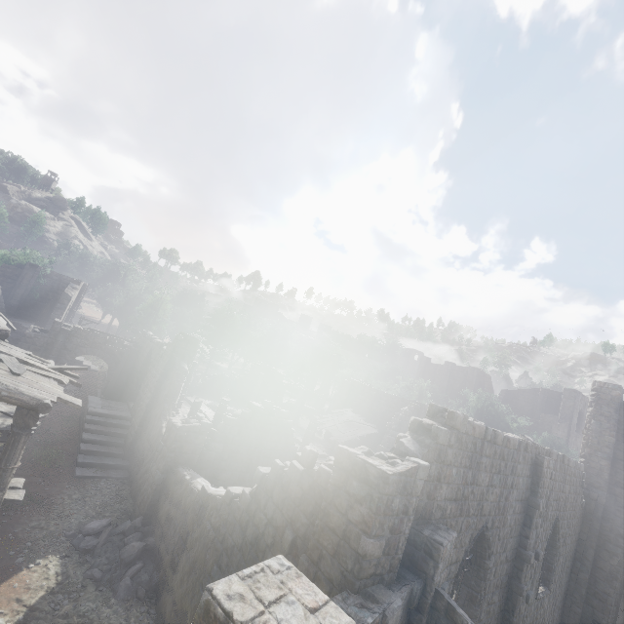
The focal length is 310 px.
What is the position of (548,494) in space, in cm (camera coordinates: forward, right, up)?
(1298, 984, -761)

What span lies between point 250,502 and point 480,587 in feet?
25.2

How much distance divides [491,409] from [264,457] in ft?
97.0

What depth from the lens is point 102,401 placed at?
2077 cm

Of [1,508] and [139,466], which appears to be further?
[139,466]

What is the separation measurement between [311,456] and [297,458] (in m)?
1.27

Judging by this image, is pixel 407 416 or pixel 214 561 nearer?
pixel 214 561

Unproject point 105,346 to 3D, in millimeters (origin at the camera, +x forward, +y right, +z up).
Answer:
(21875, -14458, -2427)

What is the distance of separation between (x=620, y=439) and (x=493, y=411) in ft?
57.7

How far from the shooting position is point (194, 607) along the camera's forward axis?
859cm

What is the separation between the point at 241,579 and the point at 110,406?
68.8 ft

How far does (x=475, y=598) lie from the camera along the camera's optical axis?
9.60 meters

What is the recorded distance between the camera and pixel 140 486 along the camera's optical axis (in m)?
14.2

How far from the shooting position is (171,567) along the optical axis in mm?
10008

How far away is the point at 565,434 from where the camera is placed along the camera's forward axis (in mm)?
37938

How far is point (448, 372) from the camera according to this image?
160ft

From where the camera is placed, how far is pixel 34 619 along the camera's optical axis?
8.30m

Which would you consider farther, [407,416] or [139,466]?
[407,416]

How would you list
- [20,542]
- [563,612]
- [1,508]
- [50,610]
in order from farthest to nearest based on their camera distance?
[563,612]
[1,508]
[20,542]
[50,610]

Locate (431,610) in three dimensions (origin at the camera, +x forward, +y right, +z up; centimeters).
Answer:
(633, 242, -606)

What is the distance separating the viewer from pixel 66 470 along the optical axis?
14.7 meters

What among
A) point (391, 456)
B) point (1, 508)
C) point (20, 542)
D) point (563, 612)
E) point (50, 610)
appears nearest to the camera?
point (391, 456)

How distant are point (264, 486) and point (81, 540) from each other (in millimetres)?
8063
